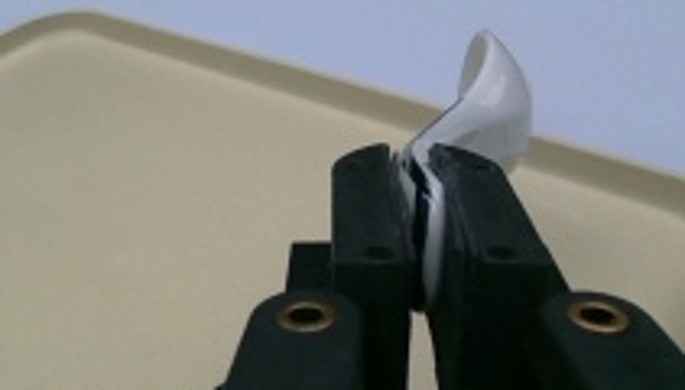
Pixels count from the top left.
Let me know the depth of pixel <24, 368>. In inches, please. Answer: Maybe 8.7 inches.
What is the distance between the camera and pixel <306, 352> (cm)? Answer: Depth: 6.7 centimeters.
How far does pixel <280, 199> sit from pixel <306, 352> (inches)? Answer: Best guess: 8.1 inches.
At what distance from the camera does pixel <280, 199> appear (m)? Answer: Depth: 0.272 meters.
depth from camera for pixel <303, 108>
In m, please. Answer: The camera is 0.319 meters from pixel <303, 108>.
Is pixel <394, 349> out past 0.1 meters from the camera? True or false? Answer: False.
